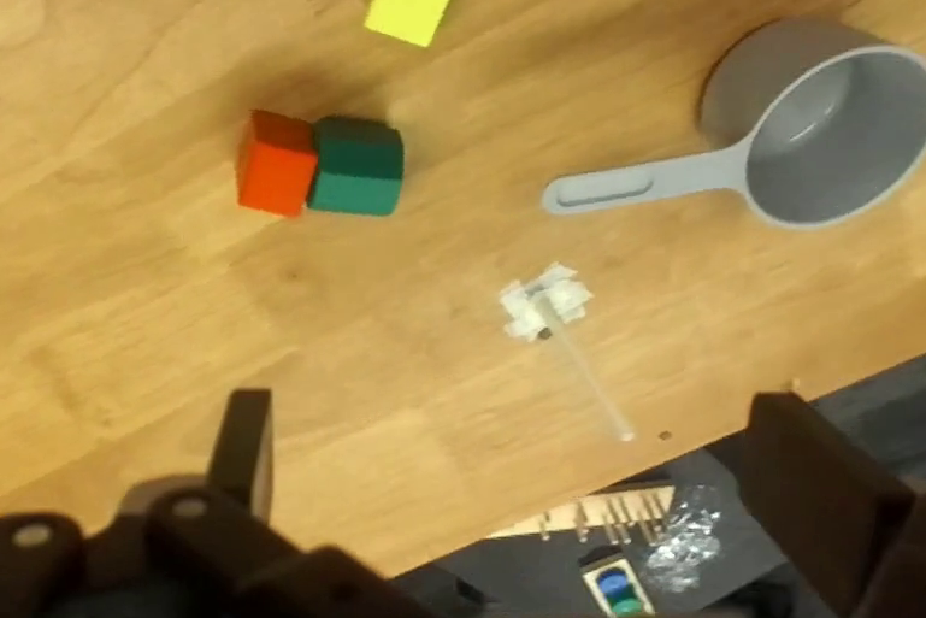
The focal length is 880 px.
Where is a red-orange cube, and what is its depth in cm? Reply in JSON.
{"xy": [275, 170], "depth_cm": 37.7}
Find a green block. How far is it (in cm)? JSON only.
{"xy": [355, 188], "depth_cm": 38.4}
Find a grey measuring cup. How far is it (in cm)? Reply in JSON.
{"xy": [821, 100], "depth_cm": 42.5}
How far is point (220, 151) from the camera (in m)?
0.406
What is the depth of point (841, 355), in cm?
54.2
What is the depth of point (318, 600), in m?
0.090
